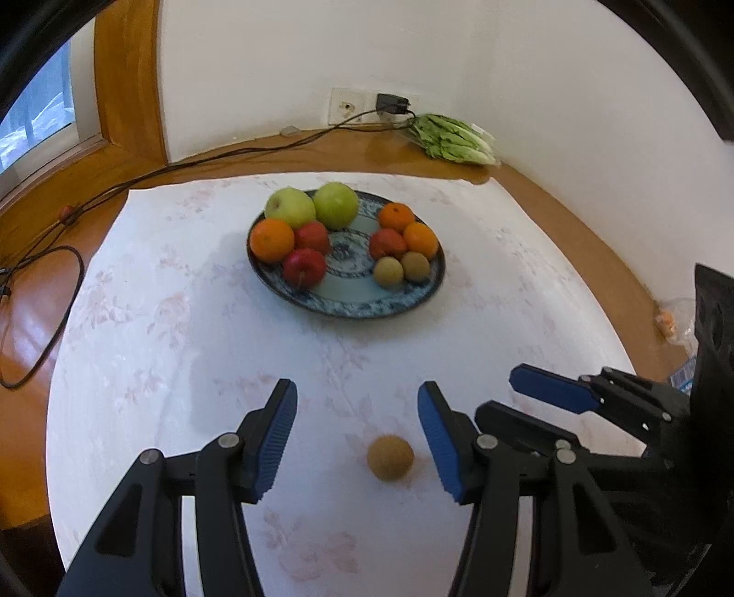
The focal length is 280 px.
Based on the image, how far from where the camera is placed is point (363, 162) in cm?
40.6

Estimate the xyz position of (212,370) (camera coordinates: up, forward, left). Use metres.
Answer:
(-0.038, 0.167, 0.095)

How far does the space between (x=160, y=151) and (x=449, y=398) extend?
0.513m

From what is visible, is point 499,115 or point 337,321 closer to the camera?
point 337,321

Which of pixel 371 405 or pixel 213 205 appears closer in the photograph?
pixel 371 405

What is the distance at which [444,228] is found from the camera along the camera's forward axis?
313 millimetres

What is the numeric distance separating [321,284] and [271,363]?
7.5cm

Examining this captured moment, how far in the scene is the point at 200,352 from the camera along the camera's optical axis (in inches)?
6.76

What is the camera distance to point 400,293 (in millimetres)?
227

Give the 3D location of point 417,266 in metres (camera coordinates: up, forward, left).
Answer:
(0.039, 0.223, -0.050)

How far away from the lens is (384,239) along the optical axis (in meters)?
0.227

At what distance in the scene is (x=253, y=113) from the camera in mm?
385

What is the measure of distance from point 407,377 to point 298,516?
116 millimetres

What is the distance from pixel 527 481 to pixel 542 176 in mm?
760

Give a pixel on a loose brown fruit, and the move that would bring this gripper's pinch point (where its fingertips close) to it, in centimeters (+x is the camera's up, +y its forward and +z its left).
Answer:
[390, 458], offset (-4.2, 0.5, -1.9)

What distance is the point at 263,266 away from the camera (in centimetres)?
21.0

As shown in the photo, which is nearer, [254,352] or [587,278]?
[254,352]

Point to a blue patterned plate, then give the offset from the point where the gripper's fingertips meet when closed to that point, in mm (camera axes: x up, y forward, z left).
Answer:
[363,306], offset (41, 81, -6)

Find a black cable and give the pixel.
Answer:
[67, 313]

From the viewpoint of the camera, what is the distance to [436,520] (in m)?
0.131
